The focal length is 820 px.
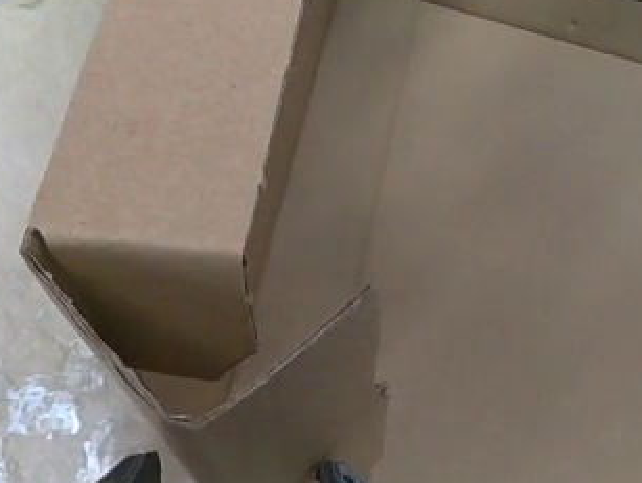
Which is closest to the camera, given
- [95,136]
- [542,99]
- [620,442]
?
[95,136]

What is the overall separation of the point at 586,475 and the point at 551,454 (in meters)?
0.012

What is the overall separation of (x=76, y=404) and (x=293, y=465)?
0.314 ft

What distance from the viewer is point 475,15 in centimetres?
30.8

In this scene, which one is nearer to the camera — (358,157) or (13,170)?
(13,170)

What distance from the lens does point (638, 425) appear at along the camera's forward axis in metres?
0.249

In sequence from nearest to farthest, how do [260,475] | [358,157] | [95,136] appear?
[95,136] < [260,475] < [358,157]

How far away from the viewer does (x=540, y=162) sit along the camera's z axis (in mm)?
286

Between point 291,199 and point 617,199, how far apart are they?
0.367 ft

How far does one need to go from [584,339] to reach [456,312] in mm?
42

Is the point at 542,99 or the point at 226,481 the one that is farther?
the point at 542,99

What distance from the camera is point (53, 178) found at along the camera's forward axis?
0.375ft

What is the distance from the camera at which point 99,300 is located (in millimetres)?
126

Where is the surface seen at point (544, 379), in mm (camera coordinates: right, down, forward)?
(69, 43, 251)

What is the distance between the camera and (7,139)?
10.08 inches

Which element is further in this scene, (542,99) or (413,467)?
(542,99)

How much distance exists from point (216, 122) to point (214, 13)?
0.74 inches

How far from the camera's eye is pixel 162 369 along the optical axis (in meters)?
0.152

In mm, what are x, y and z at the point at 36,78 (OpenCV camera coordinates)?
(-93, -52, 268)

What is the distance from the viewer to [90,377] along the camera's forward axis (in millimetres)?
226

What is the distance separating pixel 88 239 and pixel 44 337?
0.130 m

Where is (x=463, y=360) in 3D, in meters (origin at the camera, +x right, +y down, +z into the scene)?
(0.043, 0.037, 0.249)

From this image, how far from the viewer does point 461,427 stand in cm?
23.9
